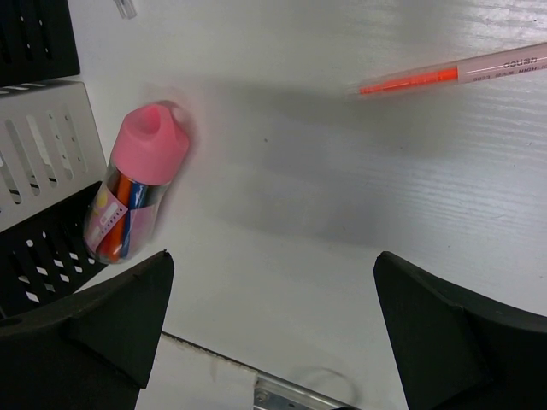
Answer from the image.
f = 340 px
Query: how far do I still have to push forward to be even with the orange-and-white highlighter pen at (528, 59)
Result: approximately 5.9 centimeters
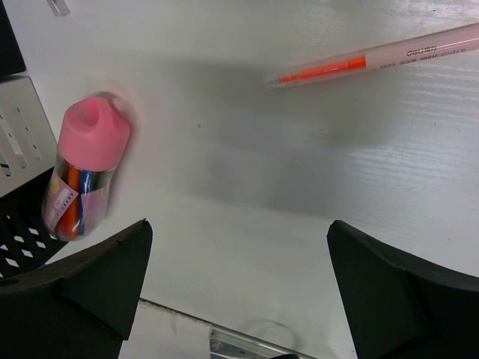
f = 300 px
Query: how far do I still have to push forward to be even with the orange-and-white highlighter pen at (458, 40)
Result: approximately 5.1 centimeters
